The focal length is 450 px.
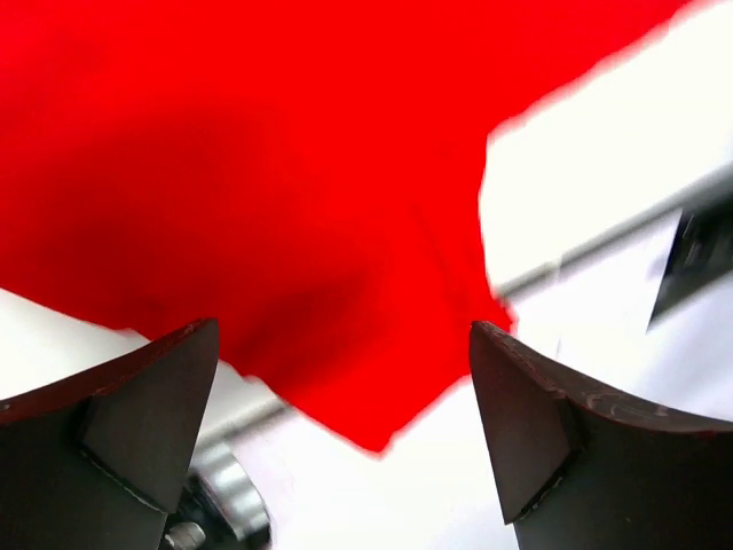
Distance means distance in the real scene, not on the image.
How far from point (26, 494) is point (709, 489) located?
91 millimetres

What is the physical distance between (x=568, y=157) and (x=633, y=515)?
0.263m

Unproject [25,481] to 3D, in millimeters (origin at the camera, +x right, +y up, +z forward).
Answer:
(-49, -30, 65)

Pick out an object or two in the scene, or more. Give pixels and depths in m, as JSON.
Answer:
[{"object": "spread t-shirt", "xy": [265, 195], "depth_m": 0.204}]

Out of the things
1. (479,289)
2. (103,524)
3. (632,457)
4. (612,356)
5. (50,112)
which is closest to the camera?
(632,457)

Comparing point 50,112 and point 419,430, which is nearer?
point 50,112

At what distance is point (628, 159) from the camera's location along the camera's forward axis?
30.8 centimetres

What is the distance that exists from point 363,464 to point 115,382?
26.8 cm

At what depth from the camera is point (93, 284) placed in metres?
0.188

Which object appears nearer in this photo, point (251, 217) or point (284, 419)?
point (251, 217)

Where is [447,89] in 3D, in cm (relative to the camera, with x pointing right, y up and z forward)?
(4.4, 9.3, 22.1)

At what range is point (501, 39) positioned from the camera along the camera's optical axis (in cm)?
22.1

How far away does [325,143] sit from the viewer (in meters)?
0.206

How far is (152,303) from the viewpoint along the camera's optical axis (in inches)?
7.95

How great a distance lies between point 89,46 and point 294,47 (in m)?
0.074

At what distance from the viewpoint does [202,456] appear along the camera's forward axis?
0.852 ft

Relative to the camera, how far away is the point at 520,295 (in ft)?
1.046

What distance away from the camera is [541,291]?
1.075 ft
